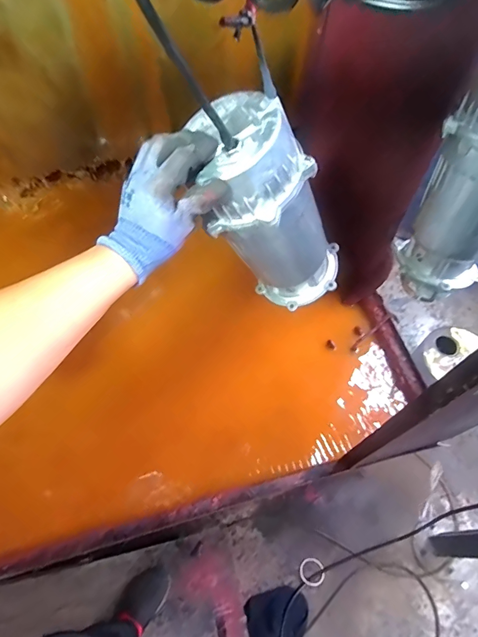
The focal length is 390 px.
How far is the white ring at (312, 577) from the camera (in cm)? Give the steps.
Edges: (312, 557), (312, 587)
Physical size ≈ 10.8 cm
Size in pixels = 587 - 557 = 30 px
Depth = focal length · physical size / size in pixels = 390 · 10.8 / 30 = 140.4 cm
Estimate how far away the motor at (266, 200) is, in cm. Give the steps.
Edges: (236, 91), (291, 310)
Physical size ≈ 31.8 cm
Size in pixels = √((291 - 236)² + (310 - 91)²) = 226 px
Depth = focal length · physical size / size in pixels = 390 · 31.8 / 226 = 54.9 cm
